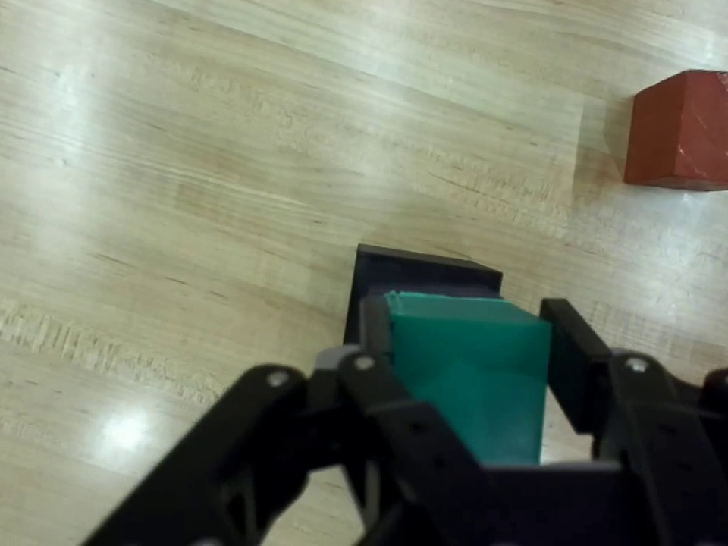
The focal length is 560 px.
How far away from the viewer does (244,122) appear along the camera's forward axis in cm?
31.5

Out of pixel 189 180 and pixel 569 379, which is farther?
pixel 189 180

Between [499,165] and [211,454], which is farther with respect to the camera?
[499,165]

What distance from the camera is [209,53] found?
31.2 centimetres

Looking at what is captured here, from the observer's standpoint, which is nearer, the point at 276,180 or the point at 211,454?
the point at 211,454

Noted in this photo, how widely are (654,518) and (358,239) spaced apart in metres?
0.255

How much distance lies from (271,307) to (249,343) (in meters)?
0.025

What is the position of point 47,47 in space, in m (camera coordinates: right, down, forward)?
(-0.178, -0.127, 0.315)

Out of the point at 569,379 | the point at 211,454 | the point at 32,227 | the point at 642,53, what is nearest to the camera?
the point at 211,454

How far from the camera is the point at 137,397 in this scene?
0.336 m

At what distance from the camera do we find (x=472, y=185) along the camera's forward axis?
314 millimetres

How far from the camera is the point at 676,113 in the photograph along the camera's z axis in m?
0.259

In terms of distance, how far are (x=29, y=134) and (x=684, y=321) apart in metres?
0.390

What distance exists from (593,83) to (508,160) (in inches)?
2.43

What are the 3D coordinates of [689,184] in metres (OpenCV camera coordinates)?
(0.165, -0.045, 0.281)

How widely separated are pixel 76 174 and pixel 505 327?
0.902 ft

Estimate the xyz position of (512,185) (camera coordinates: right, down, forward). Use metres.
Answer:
(0.083, -0.049, 0.313)

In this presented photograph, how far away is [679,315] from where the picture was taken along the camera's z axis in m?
0.316

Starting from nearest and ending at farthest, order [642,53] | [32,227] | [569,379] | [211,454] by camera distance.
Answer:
[211,454], [569,379], [642,53], [32,227]

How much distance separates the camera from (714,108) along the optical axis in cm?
25.5

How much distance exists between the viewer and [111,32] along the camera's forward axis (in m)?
0.313

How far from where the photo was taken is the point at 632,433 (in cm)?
9.4
